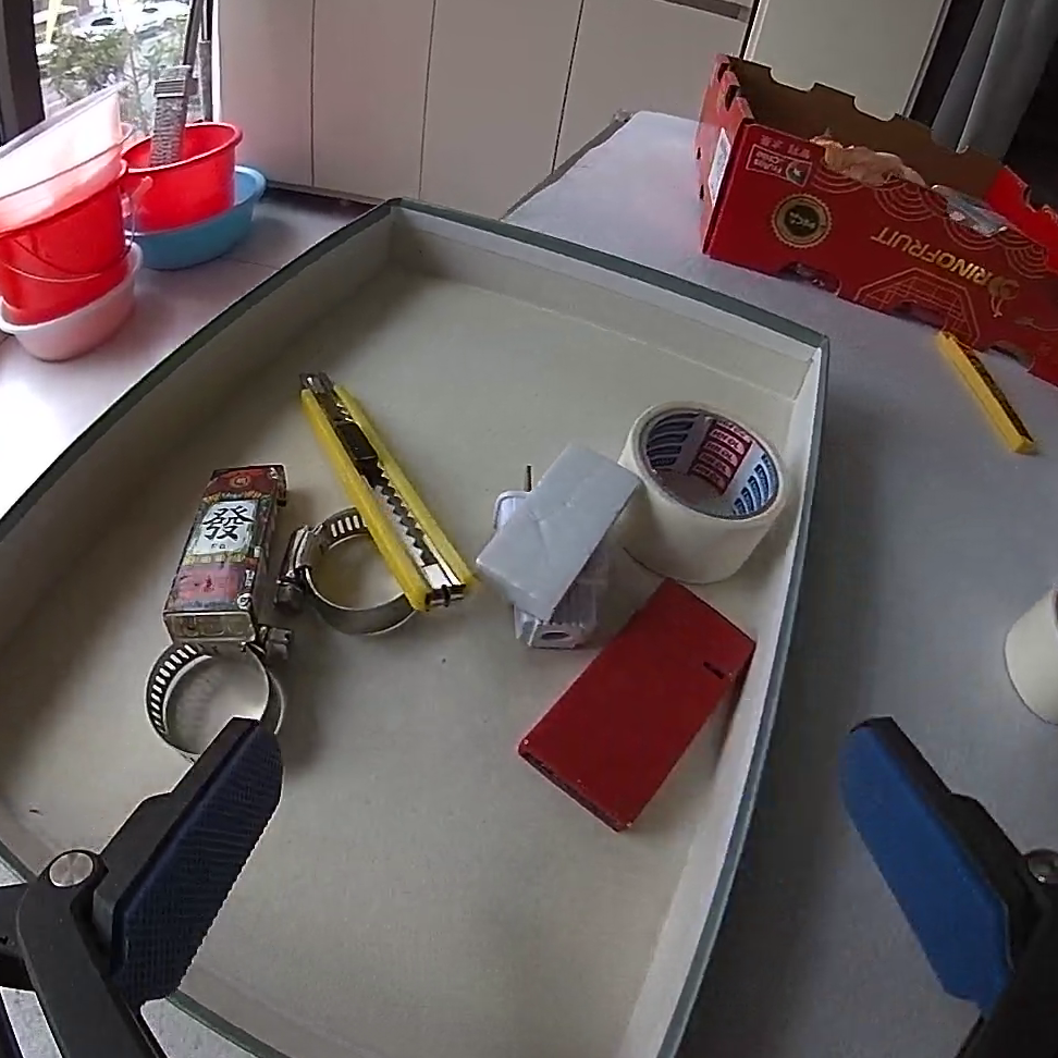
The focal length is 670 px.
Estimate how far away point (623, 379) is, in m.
0.263
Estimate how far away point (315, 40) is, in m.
1.030
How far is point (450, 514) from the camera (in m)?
0.205
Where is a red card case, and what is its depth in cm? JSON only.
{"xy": [636, 717], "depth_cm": 16.2}
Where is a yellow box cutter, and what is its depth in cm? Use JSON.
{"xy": [381, 489], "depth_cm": 18.0}
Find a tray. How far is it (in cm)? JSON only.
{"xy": [799, 511], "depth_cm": 18.6}
